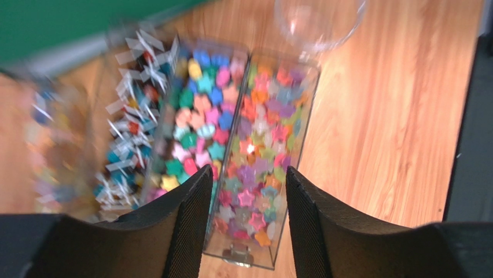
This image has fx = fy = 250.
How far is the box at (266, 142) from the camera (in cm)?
31.9
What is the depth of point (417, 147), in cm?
32.6
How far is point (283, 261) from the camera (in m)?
0.330
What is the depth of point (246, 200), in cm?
31.1
